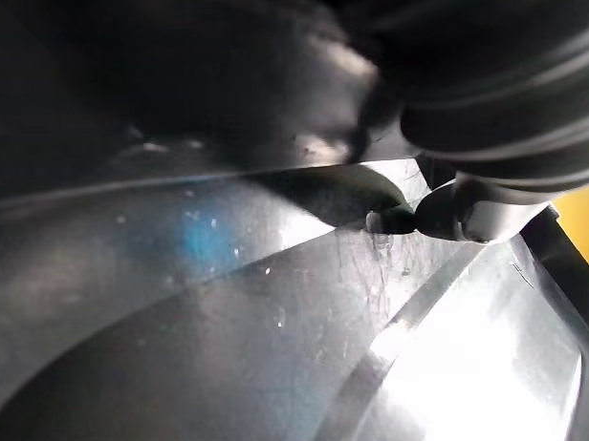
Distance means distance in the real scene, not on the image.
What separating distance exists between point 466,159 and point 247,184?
0.057m

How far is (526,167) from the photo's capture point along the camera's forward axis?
62 mm

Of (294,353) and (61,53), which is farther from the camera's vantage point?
(294,353)

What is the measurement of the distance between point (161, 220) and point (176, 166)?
14mm

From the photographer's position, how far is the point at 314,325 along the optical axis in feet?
0.295

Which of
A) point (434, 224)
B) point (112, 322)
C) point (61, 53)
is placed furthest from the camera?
point (434, 224)

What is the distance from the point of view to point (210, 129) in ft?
0.210

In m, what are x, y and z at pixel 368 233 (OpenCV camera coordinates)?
(0.026, 0.005, 0.101)

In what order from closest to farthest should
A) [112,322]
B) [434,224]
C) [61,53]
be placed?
[61,53] < [112,322] < [434,224]

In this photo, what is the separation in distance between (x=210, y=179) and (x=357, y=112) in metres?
0.042

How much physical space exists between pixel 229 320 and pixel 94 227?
3.8 centimetres

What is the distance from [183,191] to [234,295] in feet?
0.102

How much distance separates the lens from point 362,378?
91mm

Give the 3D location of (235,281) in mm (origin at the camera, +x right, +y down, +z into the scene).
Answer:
(-16, 17, 81)

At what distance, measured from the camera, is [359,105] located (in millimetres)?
71

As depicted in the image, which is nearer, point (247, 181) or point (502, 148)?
point (502, 148)

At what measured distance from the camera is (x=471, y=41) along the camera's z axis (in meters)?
0.048

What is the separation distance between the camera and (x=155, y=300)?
0.227 ft

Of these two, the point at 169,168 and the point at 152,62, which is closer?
the point at 152,62

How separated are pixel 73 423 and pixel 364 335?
7.9 cm

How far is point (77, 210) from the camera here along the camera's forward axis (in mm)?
63

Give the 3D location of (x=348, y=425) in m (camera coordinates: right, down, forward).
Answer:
(0.015, 0.058, 0.080)

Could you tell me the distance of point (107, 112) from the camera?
0.172 feet
